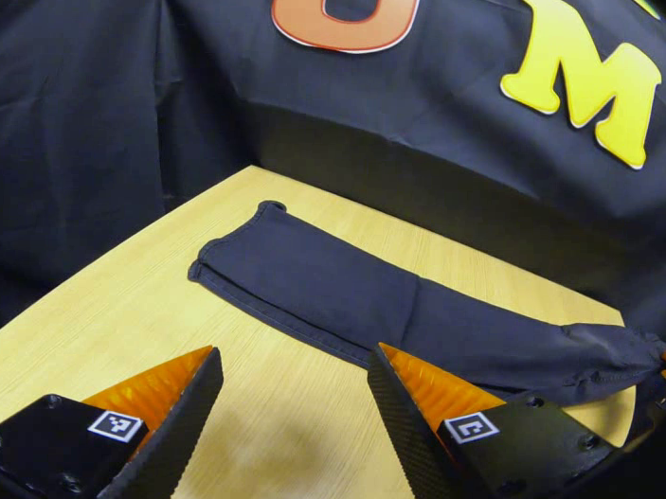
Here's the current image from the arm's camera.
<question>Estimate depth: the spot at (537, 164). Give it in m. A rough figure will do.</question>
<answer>0.45 m</answer>
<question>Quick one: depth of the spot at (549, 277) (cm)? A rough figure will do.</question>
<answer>59 cm</answer>
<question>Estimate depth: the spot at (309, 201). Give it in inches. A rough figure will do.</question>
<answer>25 in</answer>
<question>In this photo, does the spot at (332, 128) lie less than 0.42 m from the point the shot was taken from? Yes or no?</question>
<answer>no</answer>
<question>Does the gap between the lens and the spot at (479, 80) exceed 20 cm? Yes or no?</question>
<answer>yes</answer>
